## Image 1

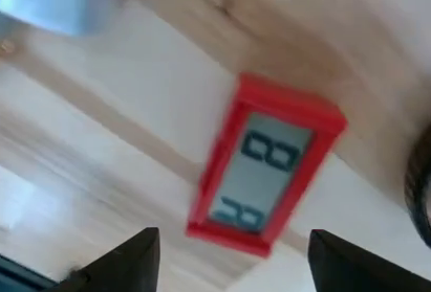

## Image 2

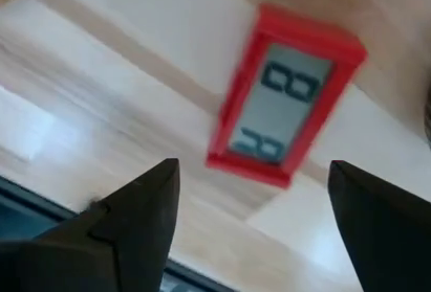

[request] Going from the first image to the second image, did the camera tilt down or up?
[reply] Down
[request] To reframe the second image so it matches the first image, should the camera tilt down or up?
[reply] Up
